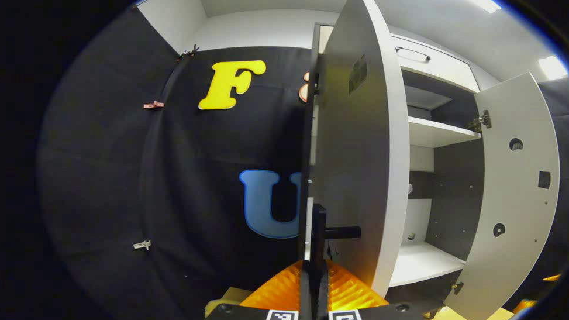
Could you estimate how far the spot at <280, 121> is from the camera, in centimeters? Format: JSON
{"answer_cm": 42.5}

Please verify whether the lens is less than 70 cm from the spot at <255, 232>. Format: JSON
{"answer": true}

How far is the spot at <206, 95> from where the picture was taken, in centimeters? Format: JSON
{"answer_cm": 46.8}

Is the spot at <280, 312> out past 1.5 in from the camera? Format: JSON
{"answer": true}

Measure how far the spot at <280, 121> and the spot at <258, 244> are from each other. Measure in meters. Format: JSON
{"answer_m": 0.330}

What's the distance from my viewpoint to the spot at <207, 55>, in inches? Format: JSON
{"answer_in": 19.3}

